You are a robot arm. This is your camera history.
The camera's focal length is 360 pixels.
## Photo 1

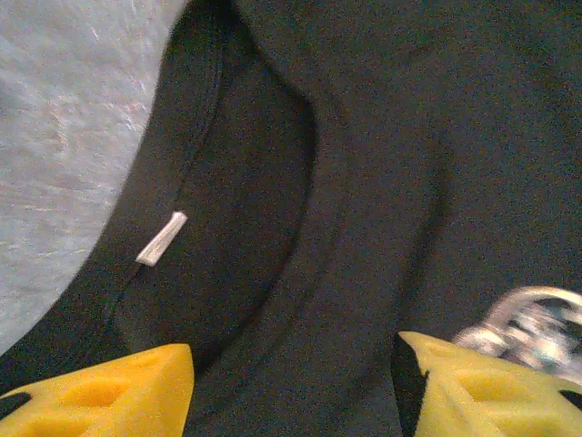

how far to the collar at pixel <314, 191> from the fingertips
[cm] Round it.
About 7 cm
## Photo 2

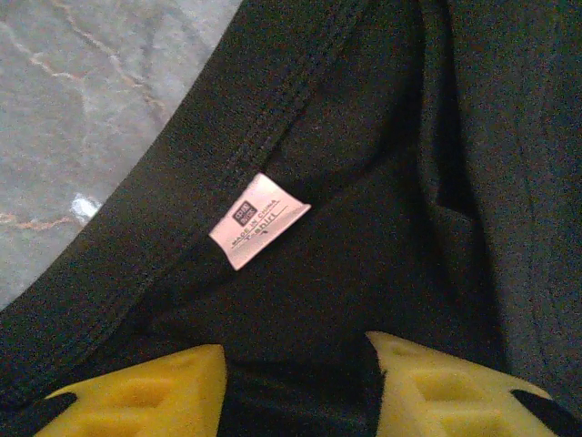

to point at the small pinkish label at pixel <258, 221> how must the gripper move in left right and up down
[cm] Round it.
1 cm left and 3 cm up
